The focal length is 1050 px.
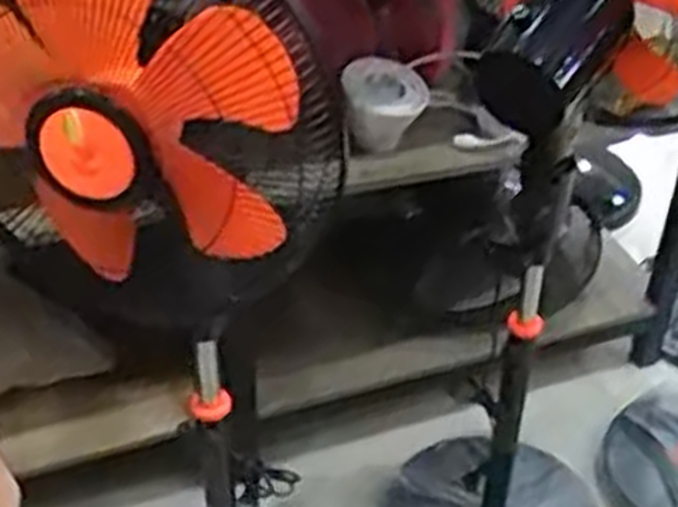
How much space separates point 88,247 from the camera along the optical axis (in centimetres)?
96.2

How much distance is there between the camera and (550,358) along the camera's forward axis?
2.016 meters

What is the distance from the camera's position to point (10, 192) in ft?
3.589

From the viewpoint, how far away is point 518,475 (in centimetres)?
161.5

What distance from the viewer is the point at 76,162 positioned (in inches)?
32.88

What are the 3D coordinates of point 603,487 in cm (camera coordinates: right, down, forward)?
(45.7, 40.6, 175.2)

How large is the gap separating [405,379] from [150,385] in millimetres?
380

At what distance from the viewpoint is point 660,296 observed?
75.24 inches

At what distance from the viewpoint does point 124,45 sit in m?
0.818

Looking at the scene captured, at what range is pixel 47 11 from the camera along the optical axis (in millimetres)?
835

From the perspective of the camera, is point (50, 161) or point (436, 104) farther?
point (436, 104)

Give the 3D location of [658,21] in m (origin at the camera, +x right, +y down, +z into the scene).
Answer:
(0.470, -0.341, 1.521)

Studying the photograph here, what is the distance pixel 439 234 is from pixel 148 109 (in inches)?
46.86

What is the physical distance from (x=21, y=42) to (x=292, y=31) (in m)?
0.208

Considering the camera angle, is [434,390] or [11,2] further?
[434,390]

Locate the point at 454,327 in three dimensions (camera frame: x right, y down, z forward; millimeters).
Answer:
(179, 114, 1602)

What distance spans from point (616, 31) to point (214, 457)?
0.713m

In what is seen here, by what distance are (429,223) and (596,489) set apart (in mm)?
582

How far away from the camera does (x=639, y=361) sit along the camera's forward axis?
6.274 feet

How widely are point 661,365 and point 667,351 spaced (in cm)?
3.8
